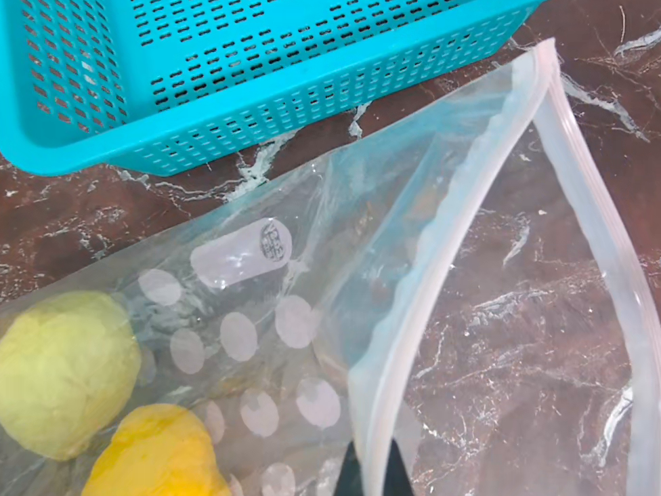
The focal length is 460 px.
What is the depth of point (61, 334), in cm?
25.0
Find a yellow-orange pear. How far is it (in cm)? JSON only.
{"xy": [158, 489], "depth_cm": 23.0}
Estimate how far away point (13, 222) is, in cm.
32.5
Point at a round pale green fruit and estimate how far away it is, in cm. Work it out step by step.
Position in the image: (63, 374)
Endpoints: (12, 323), (116, 416)
Apparent span = √((116 - 12)² + (416 - 323)²) = 140 px
Real span ≈ 7.4 cm
Depth = focal length × real span / apparent span = 460 × 7.4 / 140 = 24.3 cm
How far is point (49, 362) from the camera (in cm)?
24.4
